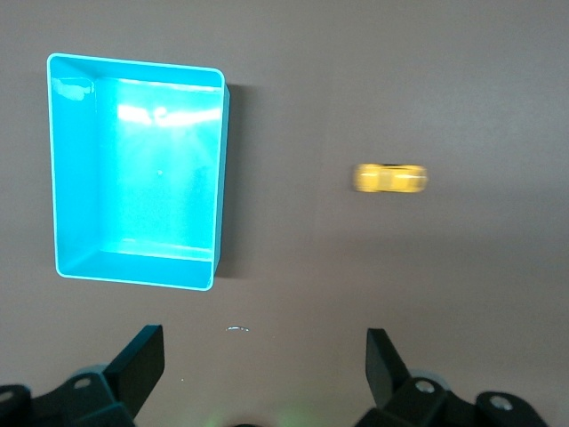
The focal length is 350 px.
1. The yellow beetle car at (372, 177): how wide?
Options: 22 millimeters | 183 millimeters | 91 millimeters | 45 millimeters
45 millimeters
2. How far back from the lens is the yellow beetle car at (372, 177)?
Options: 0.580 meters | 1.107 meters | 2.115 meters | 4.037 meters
0.580 meters
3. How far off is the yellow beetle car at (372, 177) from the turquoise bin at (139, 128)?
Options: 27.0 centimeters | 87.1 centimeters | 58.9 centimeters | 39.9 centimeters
39.9 centimeters
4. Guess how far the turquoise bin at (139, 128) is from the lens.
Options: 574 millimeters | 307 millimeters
574 millimeters
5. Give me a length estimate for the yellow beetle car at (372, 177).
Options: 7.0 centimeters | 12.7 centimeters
12.7 centimeters
